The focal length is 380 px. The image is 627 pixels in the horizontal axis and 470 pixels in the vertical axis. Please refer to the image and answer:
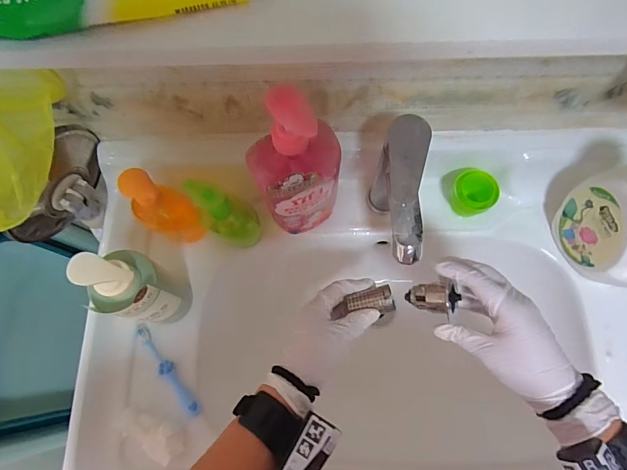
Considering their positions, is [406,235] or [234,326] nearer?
[406,235]

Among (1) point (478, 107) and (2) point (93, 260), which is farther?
(1) point (478, 107)

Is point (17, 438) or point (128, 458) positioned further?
point (17, 438)

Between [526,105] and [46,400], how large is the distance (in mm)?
1016

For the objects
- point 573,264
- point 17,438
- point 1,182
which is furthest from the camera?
point 17,438

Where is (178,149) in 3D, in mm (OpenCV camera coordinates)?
(-189, -121, 529)

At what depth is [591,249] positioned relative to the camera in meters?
0.481

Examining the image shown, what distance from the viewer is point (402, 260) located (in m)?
0.423

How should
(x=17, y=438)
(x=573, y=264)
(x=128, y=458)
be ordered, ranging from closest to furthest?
(x=128, y=458)
(x=573, y=264)
(x=17, y=438)

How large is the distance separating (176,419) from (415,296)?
0.344 meters

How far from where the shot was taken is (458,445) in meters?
0.575

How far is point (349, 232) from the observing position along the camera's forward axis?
576 millimetres

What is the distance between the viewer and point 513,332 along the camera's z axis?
33.2cm

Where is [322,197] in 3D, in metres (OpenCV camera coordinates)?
(0.010, -0.045, 0.451)

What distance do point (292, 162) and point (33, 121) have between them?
27.3 centimetres

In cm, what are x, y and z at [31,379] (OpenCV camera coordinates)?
(-61.6, 31.6, 82.1)

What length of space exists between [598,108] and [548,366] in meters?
0.333

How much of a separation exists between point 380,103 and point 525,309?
0.907 ft

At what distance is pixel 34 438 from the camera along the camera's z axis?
773mm

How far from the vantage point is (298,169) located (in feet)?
1.262

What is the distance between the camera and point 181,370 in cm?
51.4

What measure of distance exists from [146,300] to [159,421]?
0.661ft

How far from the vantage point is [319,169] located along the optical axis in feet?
1.296
